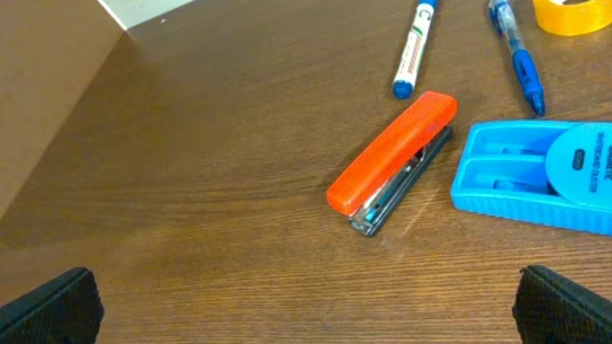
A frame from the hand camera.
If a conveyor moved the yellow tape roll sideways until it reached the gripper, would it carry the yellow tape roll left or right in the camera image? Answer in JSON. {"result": "left"}
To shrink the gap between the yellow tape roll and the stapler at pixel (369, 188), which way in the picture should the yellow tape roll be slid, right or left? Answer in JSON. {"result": "left"}
